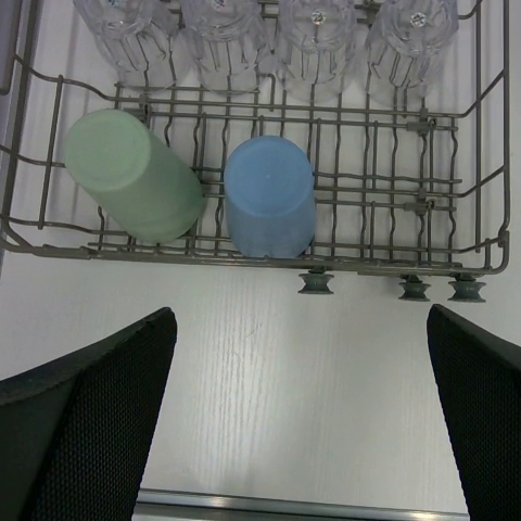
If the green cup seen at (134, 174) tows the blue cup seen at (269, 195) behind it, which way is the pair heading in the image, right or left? left
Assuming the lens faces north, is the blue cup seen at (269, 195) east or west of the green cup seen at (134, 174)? east
